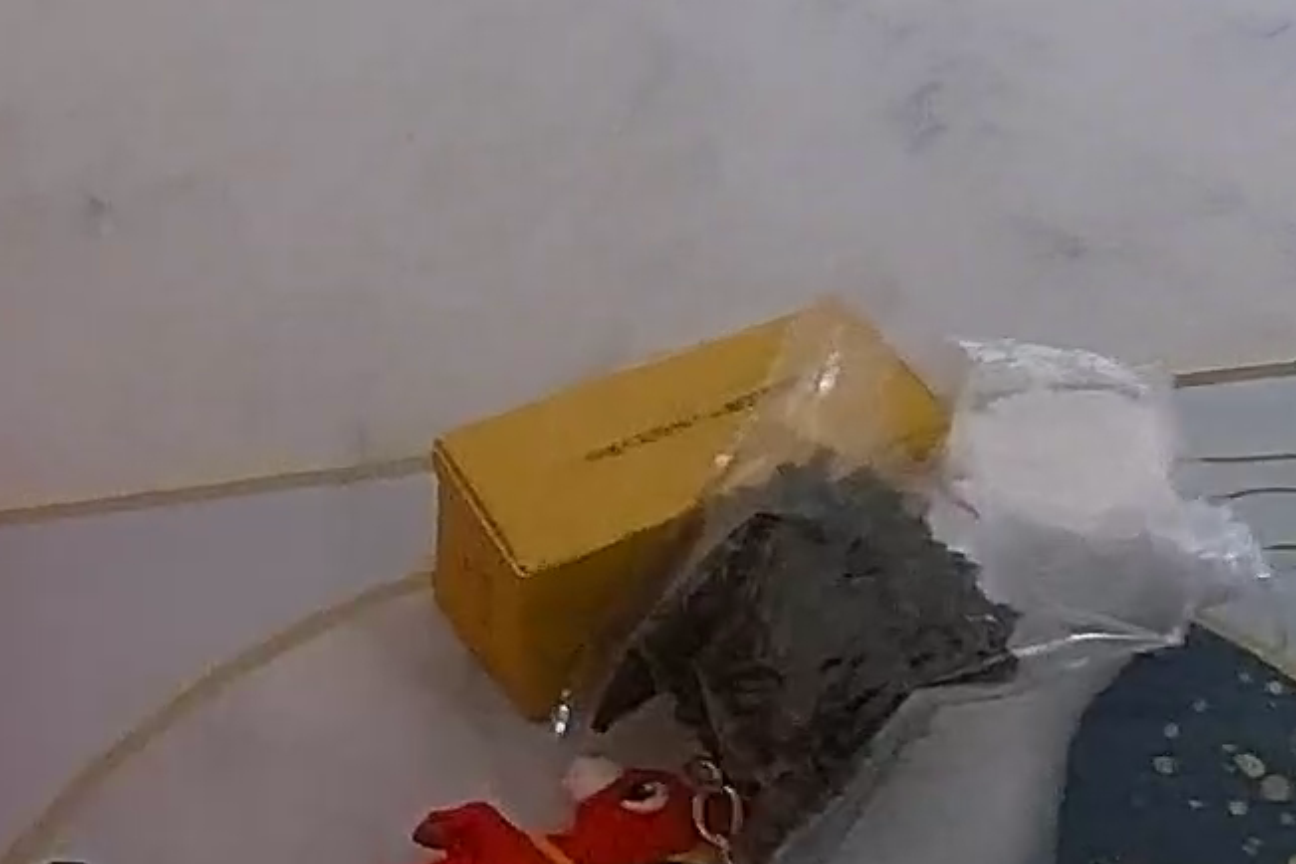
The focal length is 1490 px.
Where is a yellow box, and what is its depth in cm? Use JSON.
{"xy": [560, 500], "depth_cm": 20.3}
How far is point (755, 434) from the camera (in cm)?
20.2
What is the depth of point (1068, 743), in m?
0.215
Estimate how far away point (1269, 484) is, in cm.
25.3
